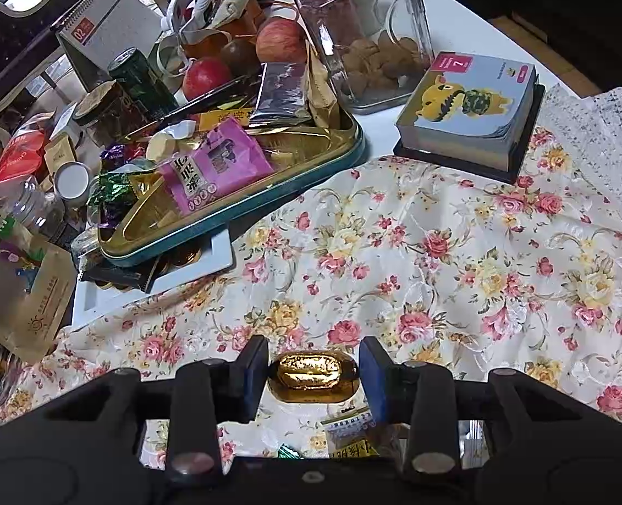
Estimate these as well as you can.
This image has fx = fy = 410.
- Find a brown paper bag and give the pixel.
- (3, 281)
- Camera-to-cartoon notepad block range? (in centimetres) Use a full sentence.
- The range from the camera to the cartoon notepad block is 34.2 cm.
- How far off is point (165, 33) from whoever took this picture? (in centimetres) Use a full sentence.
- Along the camera's viewing axis, point (165, 33) is 61.4 cm out.
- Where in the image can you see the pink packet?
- (218, 162)
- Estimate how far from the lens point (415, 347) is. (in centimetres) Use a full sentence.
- In camera coordinates, point (415, 347) has a depth of 28.5 cm.
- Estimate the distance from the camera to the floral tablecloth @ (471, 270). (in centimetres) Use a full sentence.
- Seen from the camera, the floral tablecloth @ (471, 270) lies at a depth of 30.4 cm.
